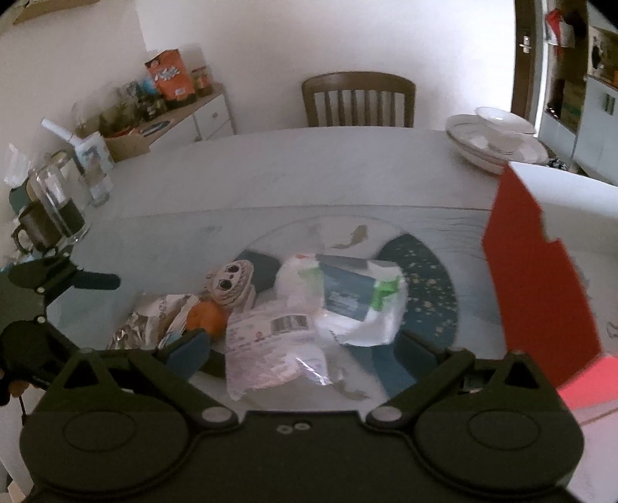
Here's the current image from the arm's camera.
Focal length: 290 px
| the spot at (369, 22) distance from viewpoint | 799 millimeters |
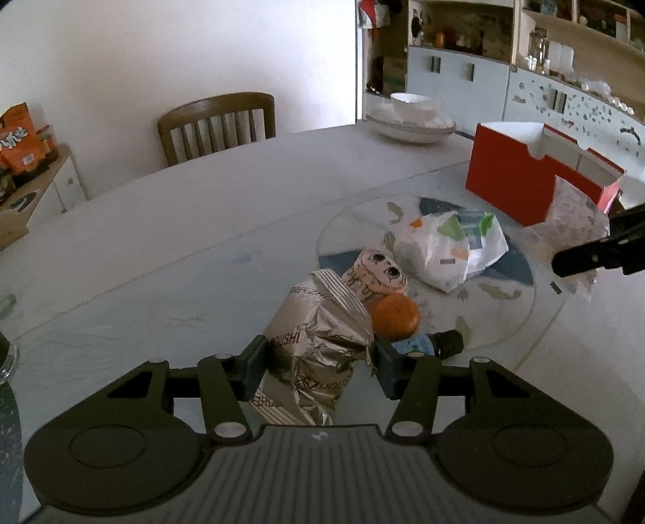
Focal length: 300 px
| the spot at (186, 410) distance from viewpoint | 187 millimeters |
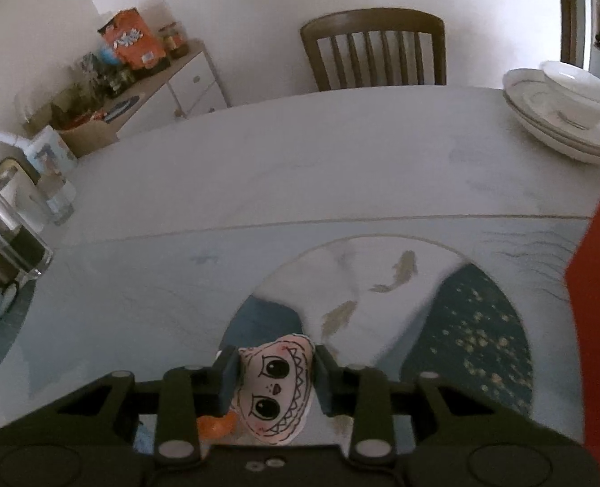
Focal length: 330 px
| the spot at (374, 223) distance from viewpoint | 311 millimeters |
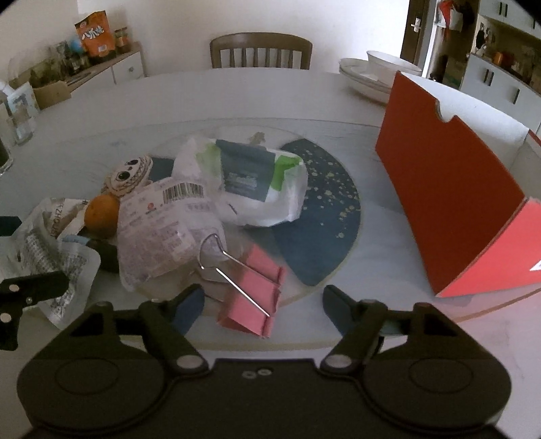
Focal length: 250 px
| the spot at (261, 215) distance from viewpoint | 188 millimeters |
